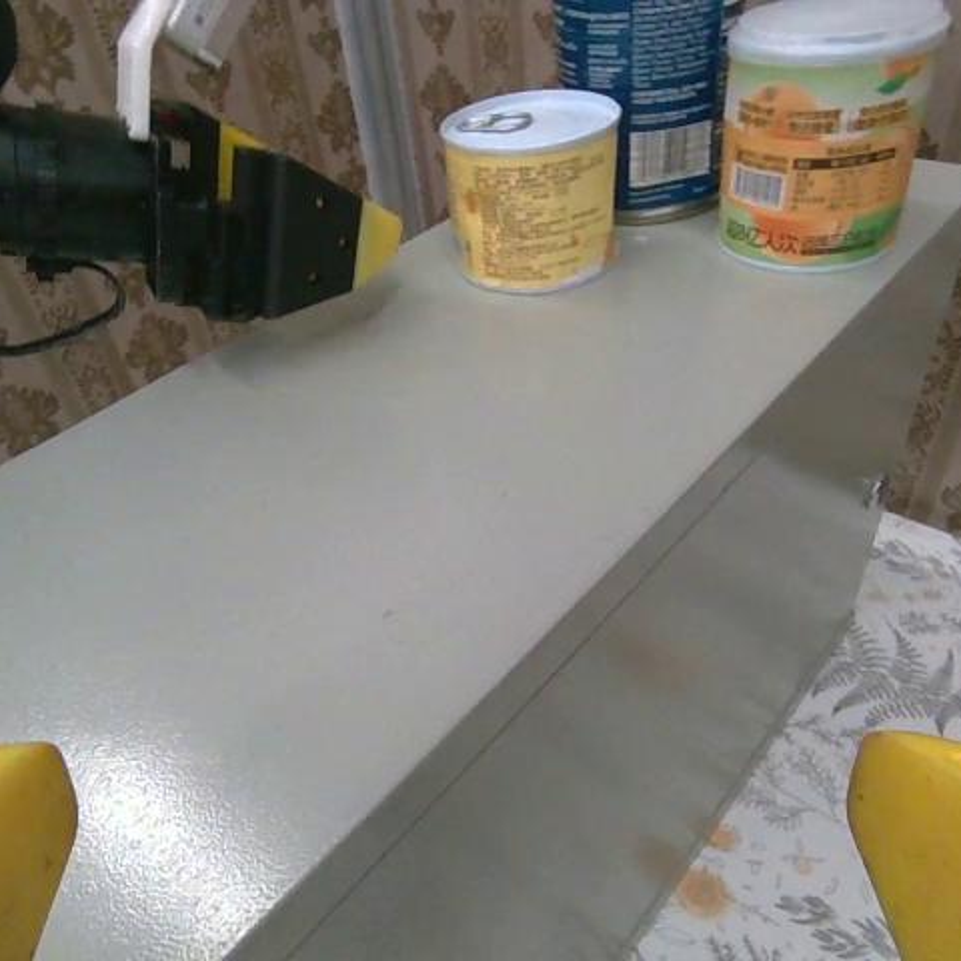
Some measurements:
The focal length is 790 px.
What lateral offset do the fingertips have to make up to be aligned with the can @ [529, 155]? Measure in cm. 3.1 cm to the right.
In this image, how far are the gripper's fingertips from the lid @ [787, 31]? Measure in cm. 30.2 cm.
Where does the can @ [529, 155] lie vertically with respect to the gripper's line of approach, according to the wrist camera? Measure in cm. 5.8 cm up.
